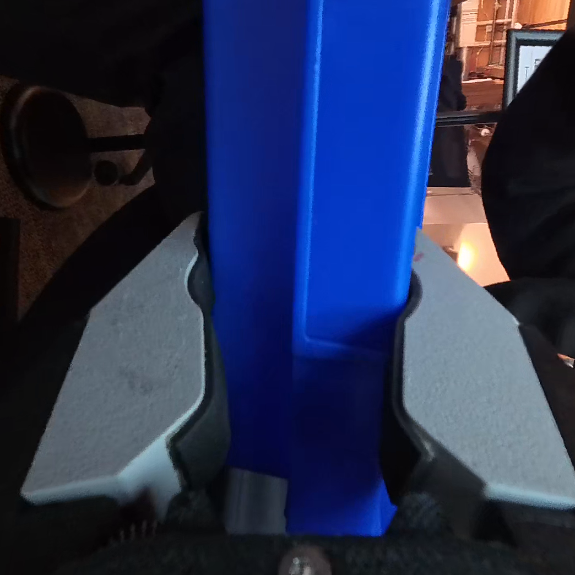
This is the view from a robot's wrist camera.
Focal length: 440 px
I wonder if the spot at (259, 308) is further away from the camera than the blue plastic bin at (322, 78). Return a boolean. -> true
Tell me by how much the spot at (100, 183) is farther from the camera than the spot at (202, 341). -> 98.3cm
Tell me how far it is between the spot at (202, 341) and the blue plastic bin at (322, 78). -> 5.5cm
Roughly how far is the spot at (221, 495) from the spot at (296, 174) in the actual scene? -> 14.6cm
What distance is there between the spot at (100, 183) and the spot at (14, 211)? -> 28.3cm
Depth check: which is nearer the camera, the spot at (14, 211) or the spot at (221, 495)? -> the spot at (221, 495)
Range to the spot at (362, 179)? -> 8.7cm
